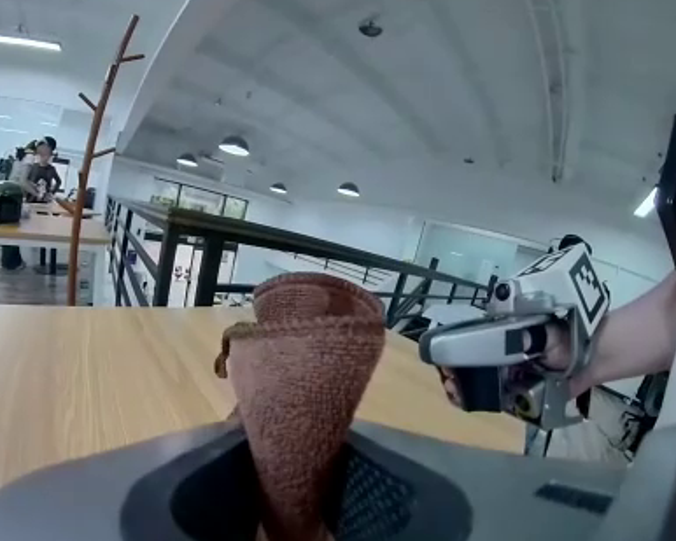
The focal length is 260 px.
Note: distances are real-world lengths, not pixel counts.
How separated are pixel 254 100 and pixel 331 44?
1.97 metres

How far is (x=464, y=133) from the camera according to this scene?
432.8 centimetres

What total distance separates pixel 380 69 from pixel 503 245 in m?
3.94

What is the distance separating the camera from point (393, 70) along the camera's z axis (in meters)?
3.21

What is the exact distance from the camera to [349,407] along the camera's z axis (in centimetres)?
7.5

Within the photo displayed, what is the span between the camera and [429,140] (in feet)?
16.02

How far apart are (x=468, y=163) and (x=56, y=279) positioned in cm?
701.0

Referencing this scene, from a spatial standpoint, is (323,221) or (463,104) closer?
(463,104)

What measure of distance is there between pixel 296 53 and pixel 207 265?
12.271 ft

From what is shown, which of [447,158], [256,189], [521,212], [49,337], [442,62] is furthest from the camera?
[256,189]

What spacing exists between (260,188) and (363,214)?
257.2 centimetres

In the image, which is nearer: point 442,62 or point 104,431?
point 104,431

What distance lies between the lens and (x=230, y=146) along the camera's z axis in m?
3.80

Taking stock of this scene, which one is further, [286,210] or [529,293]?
[286,210]

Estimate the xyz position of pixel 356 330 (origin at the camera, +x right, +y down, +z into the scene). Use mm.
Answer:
(5, 17, 75)

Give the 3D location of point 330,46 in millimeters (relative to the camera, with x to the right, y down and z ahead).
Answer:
(21, -2907, 2881)

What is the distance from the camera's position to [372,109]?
420.3 centimetres

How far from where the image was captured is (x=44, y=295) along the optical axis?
4.903ft

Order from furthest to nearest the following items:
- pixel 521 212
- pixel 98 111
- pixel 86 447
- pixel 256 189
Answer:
pixel 256 189 → pixel 521 212 → pixel 98 111 → pixel 86 447

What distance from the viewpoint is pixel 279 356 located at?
70mm

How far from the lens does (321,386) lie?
2.80 inches

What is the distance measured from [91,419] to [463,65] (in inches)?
165.46

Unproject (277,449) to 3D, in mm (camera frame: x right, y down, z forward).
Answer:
(-17, 56, 71)
